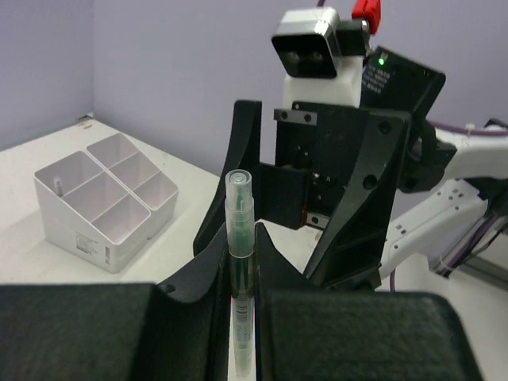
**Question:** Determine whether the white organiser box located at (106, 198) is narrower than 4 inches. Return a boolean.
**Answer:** False

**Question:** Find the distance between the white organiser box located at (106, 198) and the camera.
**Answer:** About 21.1 inches

